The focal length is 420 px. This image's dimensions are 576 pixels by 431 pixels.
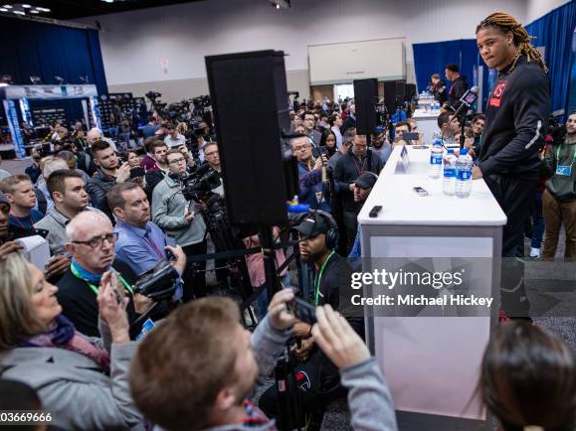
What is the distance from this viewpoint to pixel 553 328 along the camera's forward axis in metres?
2.87

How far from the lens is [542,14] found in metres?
10.2

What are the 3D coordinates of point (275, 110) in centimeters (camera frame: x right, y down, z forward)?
(-4, -32, 127)

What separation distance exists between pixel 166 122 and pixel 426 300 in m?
6.56

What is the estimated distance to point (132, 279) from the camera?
2.14 m

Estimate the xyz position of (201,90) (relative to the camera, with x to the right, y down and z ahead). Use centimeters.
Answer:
(-360, -519, 1735)

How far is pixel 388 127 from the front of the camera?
227 inches

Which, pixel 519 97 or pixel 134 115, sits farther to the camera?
pixel 134 115

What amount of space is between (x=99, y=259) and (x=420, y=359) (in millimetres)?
1479

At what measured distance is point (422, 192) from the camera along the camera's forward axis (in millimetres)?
2064

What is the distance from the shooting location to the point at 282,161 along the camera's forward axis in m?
1.33

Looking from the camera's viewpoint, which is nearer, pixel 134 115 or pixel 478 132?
pixel 478 132

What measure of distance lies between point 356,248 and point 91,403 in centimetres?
163

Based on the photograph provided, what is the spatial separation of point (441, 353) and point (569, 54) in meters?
7.25

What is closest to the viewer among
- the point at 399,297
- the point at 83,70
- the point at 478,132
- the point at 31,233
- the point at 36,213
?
the point at 399,297

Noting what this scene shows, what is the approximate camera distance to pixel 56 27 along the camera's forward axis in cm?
1656

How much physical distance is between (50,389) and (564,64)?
28.4 ft

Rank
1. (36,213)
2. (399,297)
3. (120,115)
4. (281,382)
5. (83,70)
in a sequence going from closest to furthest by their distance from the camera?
(281,382) < (399,297) < (36,213) < (120,115) < (83,70)

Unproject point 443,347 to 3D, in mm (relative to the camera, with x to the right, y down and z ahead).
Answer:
(681, 578, 1841)

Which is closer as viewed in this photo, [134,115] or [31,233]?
[31,233]

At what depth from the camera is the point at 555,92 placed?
7.64 m

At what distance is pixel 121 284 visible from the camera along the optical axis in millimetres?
1682

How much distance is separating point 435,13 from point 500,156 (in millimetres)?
14617
